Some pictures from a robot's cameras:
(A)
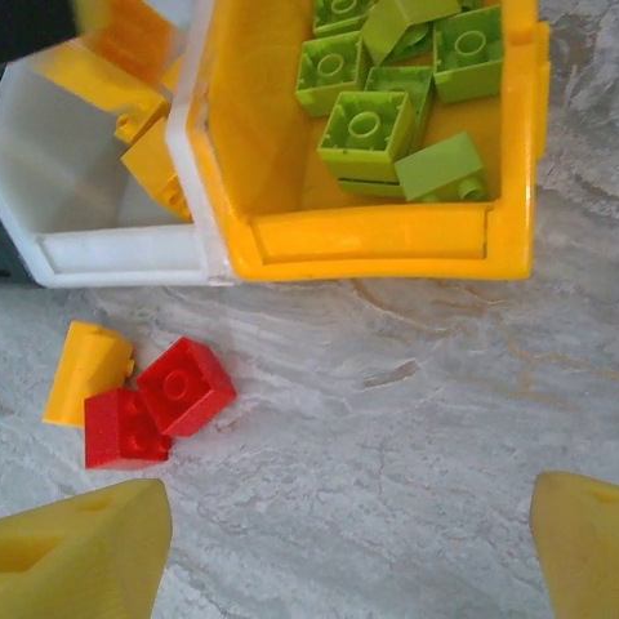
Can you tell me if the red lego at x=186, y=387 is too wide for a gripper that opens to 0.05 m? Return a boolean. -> false
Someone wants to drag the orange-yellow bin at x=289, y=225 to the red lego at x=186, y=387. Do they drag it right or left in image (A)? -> left
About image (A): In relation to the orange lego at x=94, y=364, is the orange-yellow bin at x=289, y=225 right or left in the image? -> right
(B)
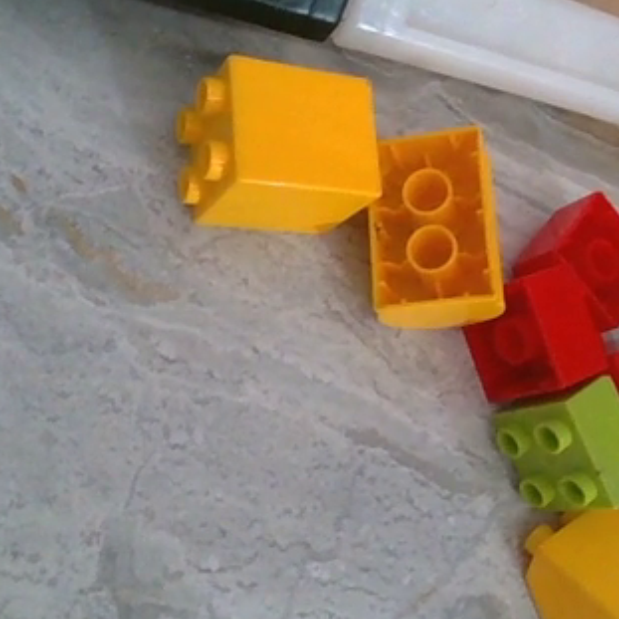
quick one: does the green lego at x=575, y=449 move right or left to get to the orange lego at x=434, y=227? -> left
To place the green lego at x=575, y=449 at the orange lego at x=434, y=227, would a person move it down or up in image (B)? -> up
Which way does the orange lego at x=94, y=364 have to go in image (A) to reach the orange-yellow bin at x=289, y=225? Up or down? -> up
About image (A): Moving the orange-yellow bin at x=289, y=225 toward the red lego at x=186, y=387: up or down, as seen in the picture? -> down
